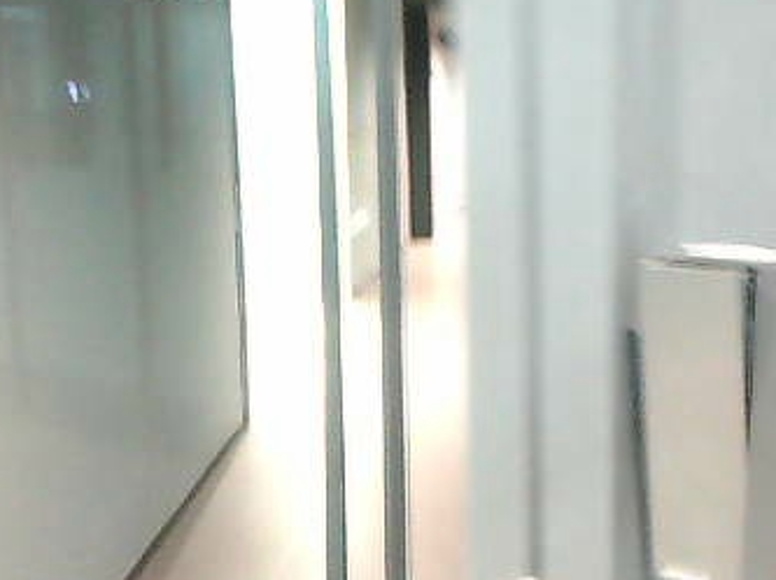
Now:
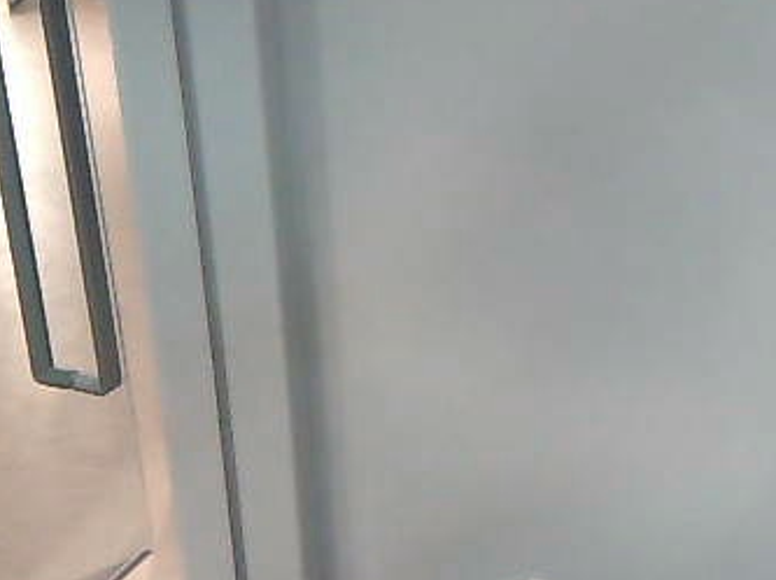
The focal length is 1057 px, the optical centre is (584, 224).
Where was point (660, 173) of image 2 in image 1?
out of view
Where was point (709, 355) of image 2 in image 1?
out of view
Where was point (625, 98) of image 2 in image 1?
out of view
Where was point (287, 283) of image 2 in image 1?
out of view
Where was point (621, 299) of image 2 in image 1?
out of view
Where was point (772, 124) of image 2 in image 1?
out of view
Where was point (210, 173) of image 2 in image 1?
out of view
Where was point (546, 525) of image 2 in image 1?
out of view
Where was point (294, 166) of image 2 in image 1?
out of view
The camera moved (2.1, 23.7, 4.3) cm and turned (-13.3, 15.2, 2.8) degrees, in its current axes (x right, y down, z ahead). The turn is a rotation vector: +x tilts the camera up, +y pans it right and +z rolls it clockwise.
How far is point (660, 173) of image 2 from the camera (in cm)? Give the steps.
In image 1: out of view, so can't triangulate
Depth by eye: about 29.7 cm
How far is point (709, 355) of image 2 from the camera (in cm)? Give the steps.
In image 1: out of view, so can't triangulate
Depth by eye: about 31.1 cm
